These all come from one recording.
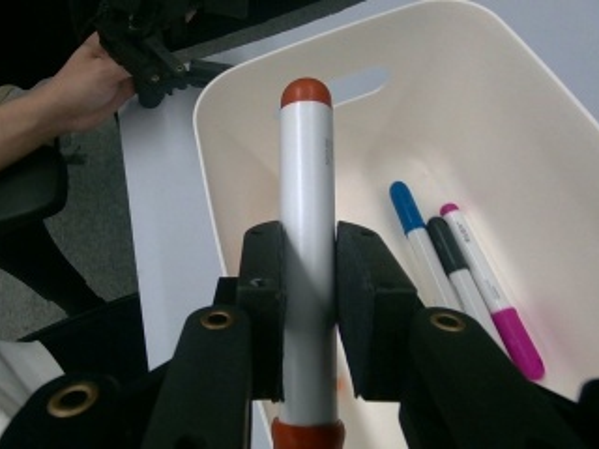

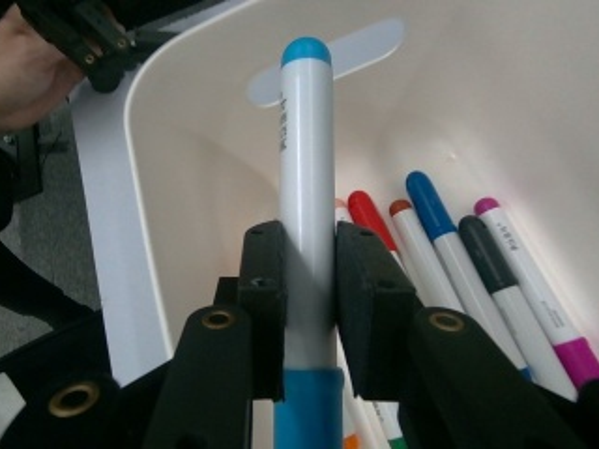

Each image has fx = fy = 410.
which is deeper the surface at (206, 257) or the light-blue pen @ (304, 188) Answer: The surface at (206, 257)
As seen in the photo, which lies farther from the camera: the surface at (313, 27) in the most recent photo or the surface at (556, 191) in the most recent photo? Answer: The surface at (556, 191) in the most recent photo
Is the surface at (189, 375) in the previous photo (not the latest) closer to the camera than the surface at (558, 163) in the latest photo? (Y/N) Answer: Y
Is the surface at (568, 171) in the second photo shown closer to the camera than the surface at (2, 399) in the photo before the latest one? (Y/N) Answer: Y
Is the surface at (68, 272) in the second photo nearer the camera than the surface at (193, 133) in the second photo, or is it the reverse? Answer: The surface at (193, 133) in the second photo
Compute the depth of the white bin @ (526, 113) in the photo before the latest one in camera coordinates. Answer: ~9.4 in
